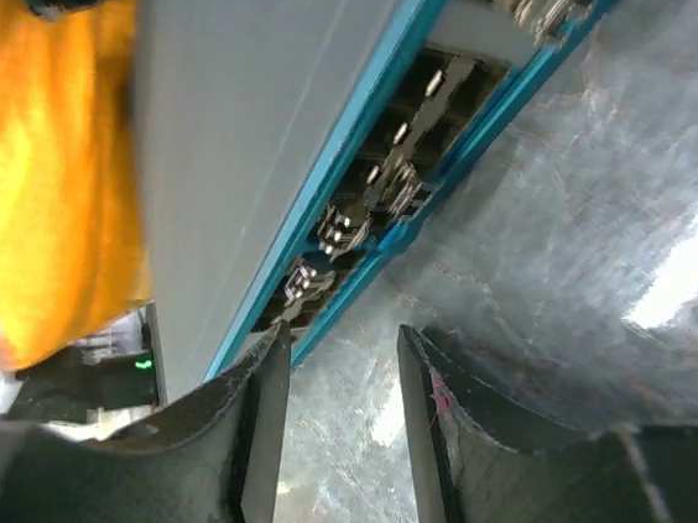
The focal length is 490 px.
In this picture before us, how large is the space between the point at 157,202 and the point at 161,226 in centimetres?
1.9

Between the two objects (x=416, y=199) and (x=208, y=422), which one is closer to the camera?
(x=208, y=422)

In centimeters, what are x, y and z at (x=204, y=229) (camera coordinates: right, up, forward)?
(-6.3, 1.4, 21.3)

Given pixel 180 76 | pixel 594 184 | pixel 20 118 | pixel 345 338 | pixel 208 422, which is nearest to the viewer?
pixel 208 422

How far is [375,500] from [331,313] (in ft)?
0.23

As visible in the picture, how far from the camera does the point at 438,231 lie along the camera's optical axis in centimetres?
14.0

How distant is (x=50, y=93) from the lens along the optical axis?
349mm

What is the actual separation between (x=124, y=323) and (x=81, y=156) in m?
0.30

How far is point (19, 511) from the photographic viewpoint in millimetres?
32

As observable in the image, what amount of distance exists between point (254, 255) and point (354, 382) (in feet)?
0.21

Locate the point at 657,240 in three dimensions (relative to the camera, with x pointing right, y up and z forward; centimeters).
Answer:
(5.7, 0.4, 8.8)

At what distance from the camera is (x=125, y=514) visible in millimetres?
47

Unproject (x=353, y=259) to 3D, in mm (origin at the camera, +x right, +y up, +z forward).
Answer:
(1, 1, 150)

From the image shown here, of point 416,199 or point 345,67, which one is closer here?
point 345,67

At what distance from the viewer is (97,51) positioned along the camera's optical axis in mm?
356

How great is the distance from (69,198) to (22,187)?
32 millimetres

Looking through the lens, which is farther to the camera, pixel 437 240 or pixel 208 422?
pixel 437 240

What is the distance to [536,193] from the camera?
110 millimetres

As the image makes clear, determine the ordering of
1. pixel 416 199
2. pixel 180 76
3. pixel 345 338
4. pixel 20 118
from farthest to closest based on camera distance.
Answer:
pixel 20 118 > pixel 180 76 > pixel 345 338 > pixel 416 199

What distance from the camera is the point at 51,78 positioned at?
1.137 feet

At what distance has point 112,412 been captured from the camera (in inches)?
20.68

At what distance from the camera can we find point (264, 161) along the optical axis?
14.3 centimetres

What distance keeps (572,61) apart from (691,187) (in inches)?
1.45
